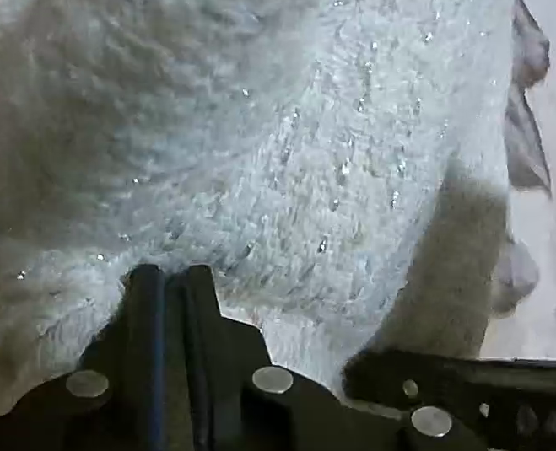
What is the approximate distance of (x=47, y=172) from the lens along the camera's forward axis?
9.4 centimetres

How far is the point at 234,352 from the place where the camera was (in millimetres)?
90

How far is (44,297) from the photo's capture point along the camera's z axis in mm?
96

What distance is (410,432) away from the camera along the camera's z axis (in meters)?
0.075

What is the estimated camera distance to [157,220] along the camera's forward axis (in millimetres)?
107

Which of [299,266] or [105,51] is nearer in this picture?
[105,51]

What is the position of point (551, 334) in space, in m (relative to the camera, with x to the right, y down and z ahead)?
(0.250, 0.104, 0.415)

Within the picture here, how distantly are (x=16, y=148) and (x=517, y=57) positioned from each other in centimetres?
42.0

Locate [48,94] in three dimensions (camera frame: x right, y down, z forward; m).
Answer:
(-0.044, -0.025, 0.090)

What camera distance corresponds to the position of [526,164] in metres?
0.380

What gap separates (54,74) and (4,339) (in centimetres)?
5.6

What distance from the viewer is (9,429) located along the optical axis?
6.3cm

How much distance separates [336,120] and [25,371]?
3.75 inches

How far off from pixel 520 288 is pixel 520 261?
0.76 inches

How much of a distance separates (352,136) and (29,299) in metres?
0.089

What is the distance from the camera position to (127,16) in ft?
0.288

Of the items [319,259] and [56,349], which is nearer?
[56,349]

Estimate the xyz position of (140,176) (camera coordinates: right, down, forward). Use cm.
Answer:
(-2.7, -1.0, 10.0)

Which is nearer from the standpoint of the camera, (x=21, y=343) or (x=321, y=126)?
(x=21, y=343)

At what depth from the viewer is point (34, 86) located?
0.091 metres
